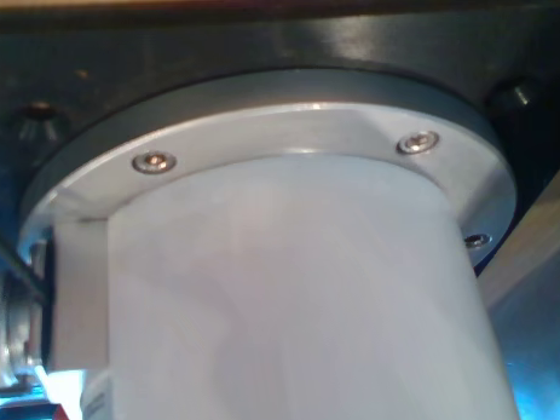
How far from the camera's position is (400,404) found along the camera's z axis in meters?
0.144

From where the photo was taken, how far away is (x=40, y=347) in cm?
15.8

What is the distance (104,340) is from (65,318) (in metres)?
0.011

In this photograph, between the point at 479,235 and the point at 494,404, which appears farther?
the point at 479,235

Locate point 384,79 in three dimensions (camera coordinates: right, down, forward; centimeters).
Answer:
(2.0, -2.6, 14.6)

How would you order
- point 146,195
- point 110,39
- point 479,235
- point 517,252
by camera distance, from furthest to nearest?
point 517,252, point 479,235, point 146,195, point 110,39

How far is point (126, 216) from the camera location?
0.147 metres

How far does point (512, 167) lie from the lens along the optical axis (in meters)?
0.190

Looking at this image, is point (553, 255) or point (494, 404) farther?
point (553, 255)

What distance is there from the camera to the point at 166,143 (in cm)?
14.1

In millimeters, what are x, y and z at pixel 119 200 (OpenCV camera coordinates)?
(-34, -2, 156)

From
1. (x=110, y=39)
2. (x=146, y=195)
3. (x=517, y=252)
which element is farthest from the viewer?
(x=517, y=252)

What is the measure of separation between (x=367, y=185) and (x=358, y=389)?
4.0 cm

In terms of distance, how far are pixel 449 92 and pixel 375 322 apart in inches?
1.99

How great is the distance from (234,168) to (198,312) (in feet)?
0.098

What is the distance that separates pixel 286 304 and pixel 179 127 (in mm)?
41

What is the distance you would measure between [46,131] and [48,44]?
0.084 ft

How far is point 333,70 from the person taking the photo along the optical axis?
142 millimetres

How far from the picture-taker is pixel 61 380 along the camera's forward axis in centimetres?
15.6

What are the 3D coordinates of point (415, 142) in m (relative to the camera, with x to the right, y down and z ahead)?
(0.028, -0.014, 0.154)

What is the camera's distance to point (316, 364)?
5.60 inches

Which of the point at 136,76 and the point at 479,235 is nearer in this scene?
the point at 136,76

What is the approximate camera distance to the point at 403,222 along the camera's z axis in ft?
0.502
